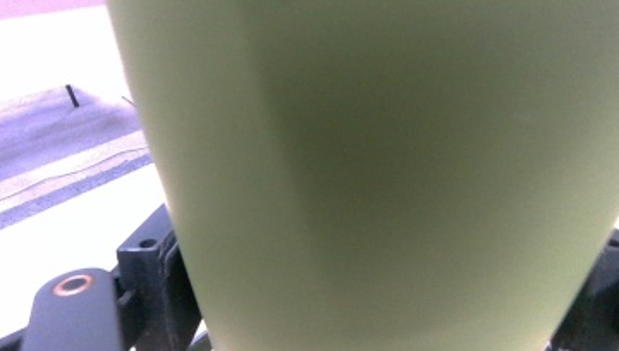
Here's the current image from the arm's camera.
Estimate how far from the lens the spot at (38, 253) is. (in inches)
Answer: Approx. 11.3in.
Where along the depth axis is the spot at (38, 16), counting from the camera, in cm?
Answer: Approx. 118.8cm.
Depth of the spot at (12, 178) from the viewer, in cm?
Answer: Approx. 144.1cm.
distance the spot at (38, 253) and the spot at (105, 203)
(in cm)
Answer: Approx. 6.1cm.
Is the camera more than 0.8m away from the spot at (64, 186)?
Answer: Yes.
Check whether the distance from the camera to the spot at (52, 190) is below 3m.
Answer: Yes.
